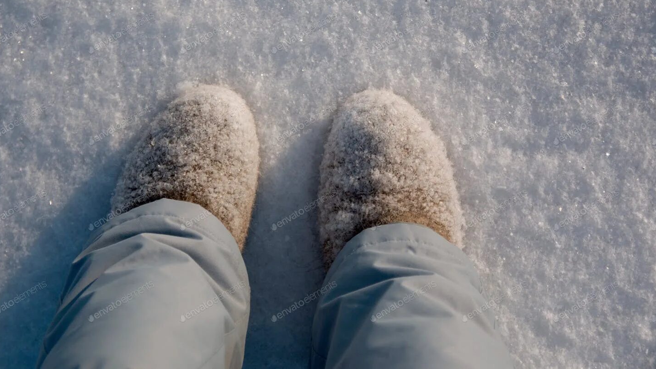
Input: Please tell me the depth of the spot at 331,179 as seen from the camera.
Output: 484 mm
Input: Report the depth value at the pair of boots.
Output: 480 mm
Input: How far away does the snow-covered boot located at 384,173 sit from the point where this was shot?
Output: 476 mm
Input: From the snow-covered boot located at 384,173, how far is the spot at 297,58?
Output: 124 mm
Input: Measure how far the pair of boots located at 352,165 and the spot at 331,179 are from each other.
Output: 21 mm
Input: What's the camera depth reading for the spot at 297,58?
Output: 507 mm
